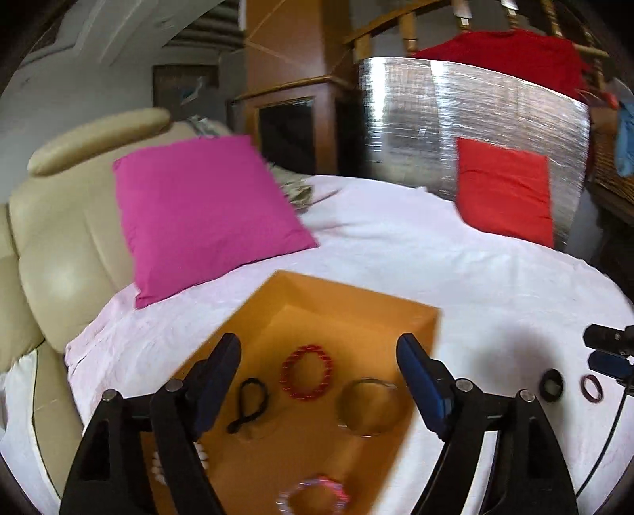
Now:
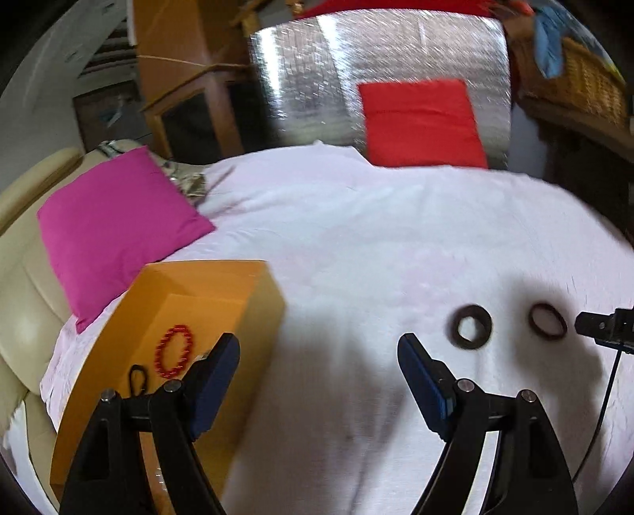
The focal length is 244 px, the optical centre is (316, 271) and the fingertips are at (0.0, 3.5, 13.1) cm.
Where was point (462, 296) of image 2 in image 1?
[546, 362]
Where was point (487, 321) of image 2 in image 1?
[560, 383]
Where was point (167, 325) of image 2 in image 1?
[291, 341]
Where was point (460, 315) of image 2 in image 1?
[546, 376]
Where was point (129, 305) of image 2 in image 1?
[251, 307]
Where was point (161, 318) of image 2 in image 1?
[279, 329]
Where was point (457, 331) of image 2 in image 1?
[544, 387]
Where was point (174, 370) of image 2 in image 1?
[312, 393]
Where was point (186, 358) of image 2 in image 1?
[327, 383]
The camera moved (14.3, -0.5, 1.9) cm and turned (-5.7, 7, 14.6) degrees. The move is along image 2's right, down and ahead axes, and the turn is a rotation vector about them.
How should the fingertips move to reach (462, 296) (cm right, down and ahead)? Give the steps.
In image 1: (546, 362)
Lens distortion: too large to triangulate
Depth by eye ≈ 21.8 cm
Right of the camera ≈ 15.0 cm
Down from the camera ≈ 2.6 cm
From the fingertips = (right, down, depth) - fingertips = (15.0, 2.6, 21.8) - (0.0, 3.5, 13.1) = (15.0, -0.9, 8.7) cm
Between the fingers? no
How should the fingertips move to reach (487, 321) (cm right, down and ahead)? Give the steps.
In image 1: (560, 383)
Lens distortion: too large to triangulate
Depth by eye ≈ 18.1 cm
Right of the camera ≈ 15.8 cm
Down from the camera ≈ 4.6 cm
From the fingertips = (right, down, depth) - fingertips = (15.8, 4.6, 18.1) - (0.0, 3.5, 13.1) = (15.8, 1.1, 5.0) cm
Between the fingers? no
